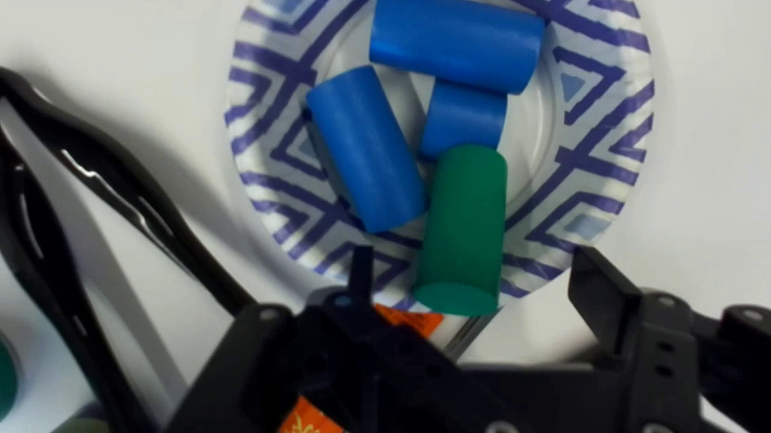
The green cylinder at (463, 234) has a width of 2.8 centimeters.
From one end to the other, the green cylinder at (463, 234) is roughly 6.3 centimeters.
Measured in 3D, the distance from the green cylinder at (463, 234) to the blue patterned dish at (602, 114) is 7.0 centimeters.
